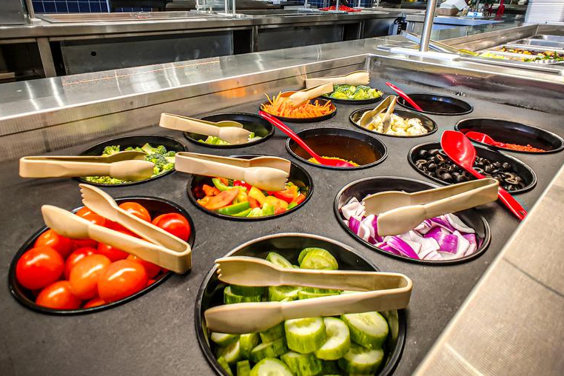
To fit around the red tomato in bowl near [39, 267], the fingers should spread 0.03 meters.
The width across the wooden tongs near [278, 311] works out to 0.03 meters.
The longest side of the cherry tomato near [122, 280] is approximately 0.04 meters.
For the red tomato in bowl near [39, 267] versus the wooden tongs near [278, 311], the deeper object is the red tomato in bowl.
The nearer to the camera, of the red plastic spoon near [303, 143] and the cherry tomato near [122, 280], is the cherry tomato.
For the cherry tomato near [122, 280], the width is 0.03 meters.
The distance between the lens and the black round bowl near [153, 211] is 0.45 meters.
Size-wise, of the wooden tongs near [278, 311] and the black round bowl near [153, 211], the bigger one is the black round bowl.
